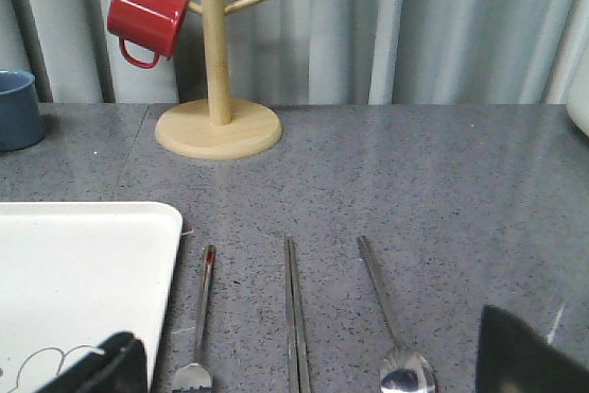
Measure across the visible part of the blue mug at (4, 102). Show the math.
Real size ~ 8.9 cm
Opposite edges: (0, 70), (10, 148)
Size in pixels = sqrt((10 - 0)**2 + (148 - 70)**2) = 79 px
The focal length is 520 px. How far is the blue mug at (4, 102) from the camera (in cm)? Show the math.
Distance from the camera = focal length * real size / size in pixels = 520 * 8.9 / 79 = 58.6 cm
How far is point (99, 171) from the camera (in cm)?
54.6
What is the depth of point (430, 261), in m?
0.447
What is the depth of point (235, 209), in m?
0.500
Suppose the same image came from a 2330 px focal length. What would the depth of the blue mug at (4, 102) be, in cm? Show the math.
Distance from the camera = focal length * real size / size in pixels = 2330 * 8.9 / 79 = 262.5 cm
